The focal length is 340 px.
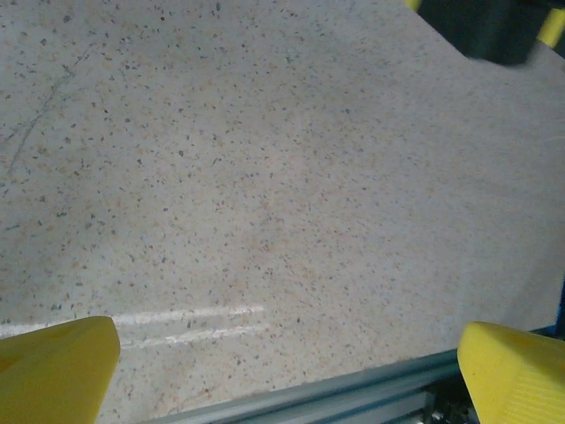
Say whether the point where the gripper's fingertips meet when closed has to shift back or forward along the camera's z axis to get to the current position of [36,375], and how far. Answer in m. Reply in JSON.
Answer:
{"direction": "back", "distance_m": 0.028}

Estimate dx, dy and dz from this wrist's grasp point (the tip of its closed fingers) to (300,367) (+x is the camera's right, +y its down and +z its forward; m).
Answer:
(0.015, 0.110, 0.223)

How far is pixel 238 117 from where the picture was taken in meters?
0.255

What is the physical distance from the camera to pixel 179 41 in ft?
0.743

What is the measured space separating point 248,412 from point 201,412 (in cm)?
4.5

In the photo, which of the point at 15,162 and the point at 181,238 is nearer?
the point at 15,162

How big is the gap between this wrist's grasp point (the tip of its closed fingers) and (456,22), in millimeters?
130

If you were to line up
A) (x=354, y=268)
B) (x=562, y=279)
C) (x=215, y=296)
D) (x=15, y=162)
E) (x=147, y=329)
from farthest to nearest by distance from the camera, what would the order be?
(x=562, y=279) > (x=354, y=268) > (x=215, y=296) > (x=147, y=329) > (x=15, y=162)

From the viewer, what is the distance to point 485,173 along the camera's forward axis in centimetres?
44.6

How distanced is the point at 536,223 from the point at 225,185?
1.748ft

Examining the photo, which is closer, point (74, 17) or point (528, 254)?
point (74, 17)

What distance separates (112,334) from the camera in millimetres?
91

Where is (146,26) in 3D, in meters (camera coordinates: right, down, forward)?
(-0.086, -0.117, 0.215)

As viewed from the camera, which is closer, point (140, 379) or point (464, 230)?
point (140, 379)

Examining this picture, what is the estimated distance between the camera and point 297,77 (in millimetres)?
278

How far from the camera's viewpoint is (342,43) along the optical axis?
29.7 centimetres

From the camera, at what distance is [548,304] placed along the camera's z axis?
1.997 ft

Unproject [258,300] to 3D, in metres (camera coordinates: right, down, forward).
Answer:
(-0.020, 0.073, 0.283)

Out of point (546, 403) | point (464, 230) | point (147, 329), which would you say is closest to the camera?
point (546, 403)

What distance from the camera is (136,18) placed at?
211 mm

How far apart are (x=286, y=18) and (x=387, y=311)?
301 millimetres

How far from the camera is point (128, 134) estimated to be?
8.55 inches

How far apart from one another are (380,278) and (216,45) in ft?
0.874

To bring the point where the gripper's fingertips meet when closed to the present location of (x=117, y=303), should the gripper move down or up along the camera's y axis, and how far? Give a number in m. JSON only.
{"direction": "down", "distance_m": 0.026}

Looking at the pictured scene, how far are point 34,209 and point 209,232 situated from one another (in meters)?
0.107

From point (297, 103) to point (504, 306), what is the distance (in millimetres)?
466

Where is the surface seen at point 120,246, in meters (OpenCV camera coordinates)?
(-0.105, 0.022, 0.222)
